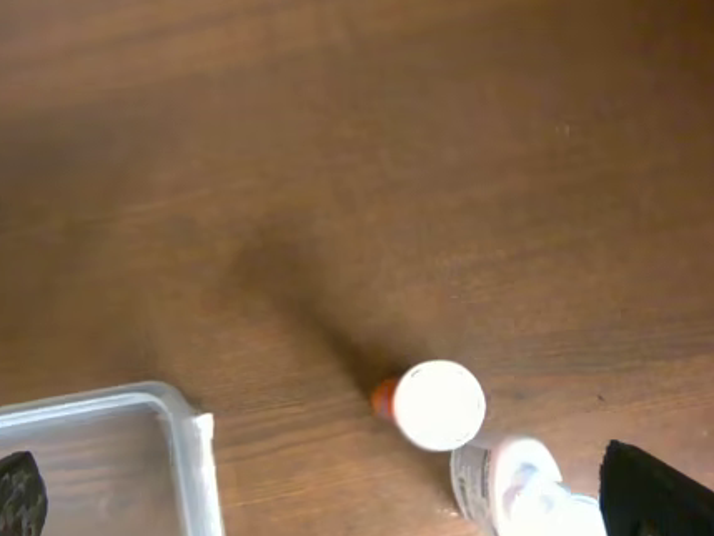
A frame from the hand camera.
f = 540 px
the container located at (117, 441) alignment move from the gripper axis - left: 4.7 in and down: 6.5 in
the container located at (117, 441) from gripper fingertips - 11.3 in
